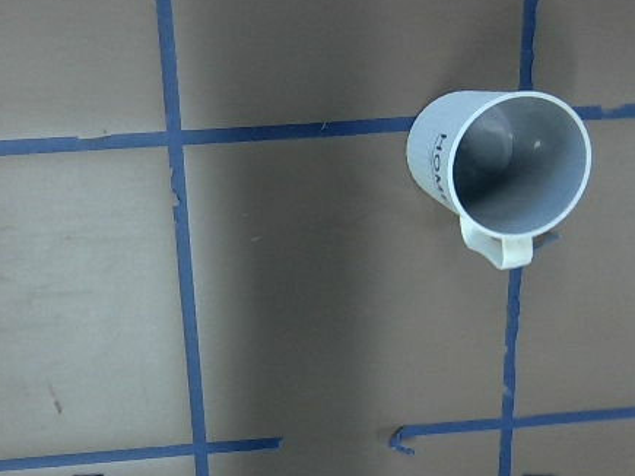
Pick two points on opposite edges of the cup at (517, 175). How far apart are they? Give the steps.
Physical span ~ 11.0 cm
Edge pixels: (429, 104), (567, 215)
Span in pixels = sqrt((567 - 429)**2 + (215 - 104)**2) = 177 px
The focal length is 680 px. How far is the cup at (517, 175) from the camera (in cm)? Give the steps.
Distance from the camera = focal length * physical span / span in pixels = 680 * 11.0 / 177 = 42.3 cm
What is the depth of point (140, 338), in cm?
49.2
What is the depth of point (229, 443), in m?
0.520
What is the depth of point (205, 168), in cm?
46.2
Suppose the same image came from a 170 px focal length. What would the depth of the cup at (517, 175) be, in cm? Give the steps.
Distance from the camera = focal length * physical span / span in pixels = 170 * 11.0 / 177 = 10.6 cm
